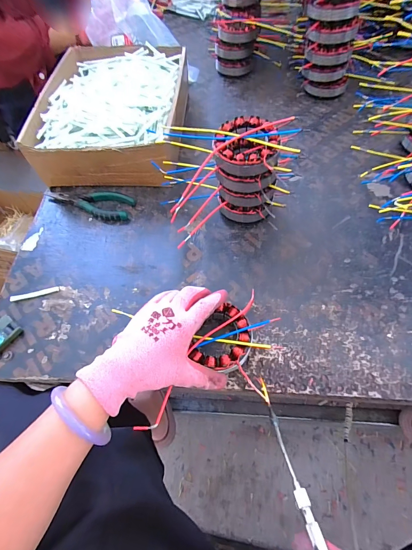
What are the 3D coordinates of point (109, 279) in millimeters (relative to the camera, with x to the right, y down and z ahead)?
(-140, 7, 440)

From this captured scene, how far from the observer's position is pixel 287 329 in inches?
15.26

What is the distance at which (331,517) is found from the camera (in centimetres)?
71.9

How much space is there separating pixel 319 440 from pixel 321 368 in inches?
22.36

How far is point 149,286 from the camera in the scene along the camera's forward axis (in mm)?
433

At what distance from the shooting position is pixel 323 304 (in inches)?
15.83

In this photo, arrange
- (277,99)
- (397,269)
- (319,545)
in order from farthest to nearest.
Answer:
(277,99), (397,269), (319,545)

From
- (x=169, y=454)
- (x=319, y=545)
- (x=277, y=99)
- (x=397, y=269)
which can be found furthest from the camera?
(x=169, y=454)

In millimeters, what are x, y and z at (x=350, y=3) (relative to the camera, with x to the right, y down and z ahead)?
(248, -465, 518)

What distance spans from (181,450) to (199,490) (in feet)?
0.34

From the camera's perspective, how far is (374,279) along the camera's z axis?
41.5cm

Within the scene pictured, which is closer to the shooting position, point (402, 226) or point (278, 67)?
point (402, 226)

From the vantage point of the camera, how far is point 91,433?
0.891 ft

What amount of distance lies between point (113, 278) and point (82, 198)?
168mm

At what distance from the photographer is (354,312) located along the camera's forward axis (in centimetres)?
39.3

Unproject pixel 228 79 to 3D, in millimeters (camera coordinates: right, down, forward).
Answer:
(51, -451, 697)

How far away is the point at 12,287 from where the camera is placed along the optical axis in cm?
43.5

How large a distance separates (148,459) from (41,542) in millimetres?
134

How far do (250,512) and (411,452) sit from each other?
0.43m

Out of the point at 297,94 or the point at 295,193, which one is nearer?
the point at 295,193

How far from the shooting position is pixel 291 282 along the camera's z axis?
422 mm

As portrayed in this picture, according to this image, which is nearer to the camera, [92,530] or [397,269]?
[92,530]

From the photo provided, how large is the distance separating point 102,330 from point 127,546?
9.10 inches
